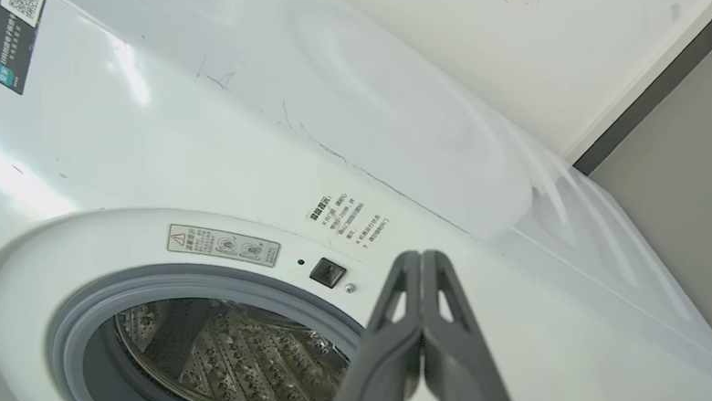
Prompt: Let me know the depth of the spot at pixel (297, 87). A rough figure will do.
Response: 0.34 m.

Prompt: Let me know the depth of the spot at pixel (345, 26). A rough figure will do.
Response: 0.59 m.

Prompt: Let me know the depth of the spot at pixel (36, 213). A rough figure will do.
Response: 0.34 m.

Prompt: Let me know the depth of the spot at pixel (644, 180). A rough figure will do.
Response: 0.76 m.

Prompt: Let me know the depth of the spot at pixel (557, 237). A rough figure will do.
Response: 0.43 m.

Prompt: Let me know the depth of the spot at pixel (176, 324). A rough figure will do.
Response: 0.79 m.

